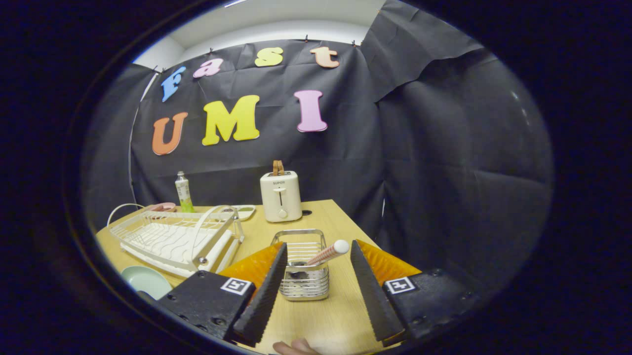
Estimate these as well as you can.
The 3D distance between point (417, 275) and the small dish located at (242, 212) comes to 0.617 metres.
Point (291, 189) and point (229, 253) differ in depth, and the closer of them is point (229, 253).
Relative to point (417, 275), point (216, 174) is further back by 0.646 metres.
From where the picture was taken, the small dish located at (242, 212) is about 0.558 metres away.
